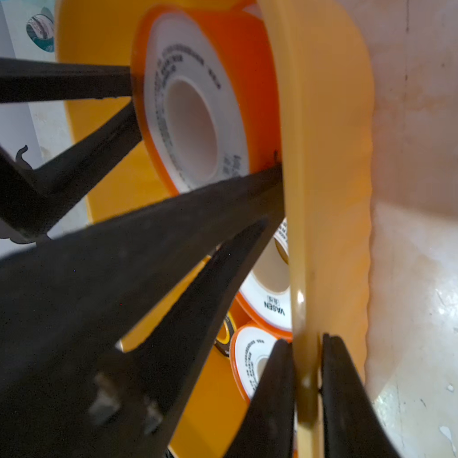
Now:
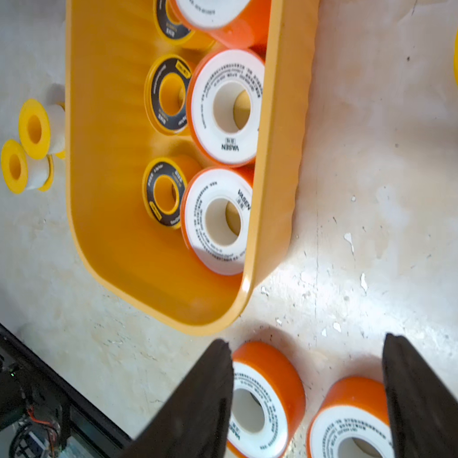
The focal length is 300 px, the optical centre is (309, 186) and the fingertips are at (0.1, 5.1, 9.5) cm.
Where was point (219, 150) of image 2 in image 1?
[263, 308]
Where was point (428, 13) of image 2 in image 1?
out of view
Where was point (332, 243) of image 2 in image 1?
[422, 430]
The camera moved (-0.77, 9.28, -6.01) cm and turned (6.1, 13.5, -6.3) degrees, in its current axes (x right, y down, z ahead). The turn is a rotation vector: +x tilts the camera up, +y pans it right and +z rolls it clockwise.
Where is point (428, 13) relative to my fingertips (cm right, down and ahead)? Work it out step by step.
Same point in image 1: out of view, so can't triangulate
Depth by eye ~ 16.2 cm
Right of the camera ~ 6.5 cm
Down from the camera ~ -8.7 cm
Offset = (right, down, depth) - fingertips = (6.5, -8.7, 16.2) - (0.1, 5.1, 9.5) = (6.4, -13.8, 6.7) cm
If I closed now, would that point be between the fingertips? no
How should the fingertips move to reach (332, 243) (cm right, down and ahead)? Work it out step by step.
Same point in image 1: (422, 430)
Lens distortion: small
Without the rotation = (422, 430) rotated by (-6.1, -13.5, 6.3) degrees = (324, 481)
Disparity in y = 481 - 243 = 238 px
Pixels from centre = 481 - 186 = 295 px
Depth = (focal length * move down - pixels from centre * move ahead) / disparity = (300 * 9.28 - 295 * (-6.01)) / 238 = (2784 - (-1772.95)) / 238 = 4556.95 / 238 = 19.1 cm
Right of the camera ~ 1.5 cm
Down from the camera ~ 3.4 cm
Offset = (right, down, depth) - fingertips = (1.5, 3.4, 19.1) - (0.1, 5.1, 9.5) = (1.4, -1.7, 9.6) cm
If I closed now, would that point be between the fingertips? no
